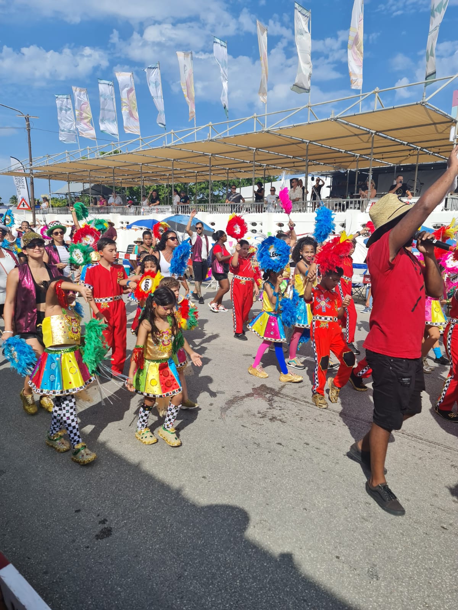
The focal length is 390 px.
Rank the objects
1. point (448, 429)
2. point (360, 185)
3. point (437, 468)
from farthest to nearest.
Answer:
point (360, 185) → point (448, 429) → point (437, 468)

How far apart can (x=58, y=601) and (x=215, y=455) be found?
5.27 ft

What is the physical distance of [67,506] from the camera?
2811mm

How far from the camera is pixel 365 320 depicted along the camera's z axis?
854cm

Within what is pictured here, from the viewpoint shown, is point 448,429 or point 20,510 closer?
point 20,510

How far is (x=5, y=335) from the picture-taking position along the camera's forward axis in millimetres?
3836

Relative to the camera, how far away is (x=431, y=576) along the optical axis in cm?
226

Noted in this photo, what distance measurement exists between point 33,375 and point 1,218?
8611mm

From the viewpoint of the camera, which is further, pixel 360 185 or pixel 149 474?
pixel 360 185

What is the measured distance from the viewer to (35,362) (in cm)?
354

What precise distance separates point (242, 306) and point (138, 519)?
4682 mm

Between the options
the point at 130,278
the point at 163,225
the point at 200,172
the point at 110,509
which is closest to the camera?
the point at 110,509

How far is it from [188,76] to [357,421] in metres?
20.4

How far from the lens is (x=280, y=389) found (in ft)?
16.4

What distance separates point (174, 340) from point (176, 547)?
5.73ft

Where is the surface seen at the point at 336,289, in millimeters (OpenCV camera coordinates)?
(1242, -183, 4504)

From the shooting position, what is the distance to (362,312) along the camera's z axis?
9.31m

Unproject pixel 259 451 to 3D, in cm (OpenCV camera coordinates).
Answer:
(28, 133, 353)

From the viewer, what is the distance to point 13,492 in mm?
2961

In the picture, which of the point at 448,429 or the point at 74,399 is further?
the point at 448,429

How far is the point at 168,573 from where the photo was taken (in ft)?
7.38

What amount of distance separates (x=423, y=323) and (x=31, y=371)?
328cm

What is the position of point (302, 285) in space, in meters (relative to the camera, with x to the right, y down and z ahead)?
(1.03, -0.27, 5.45)
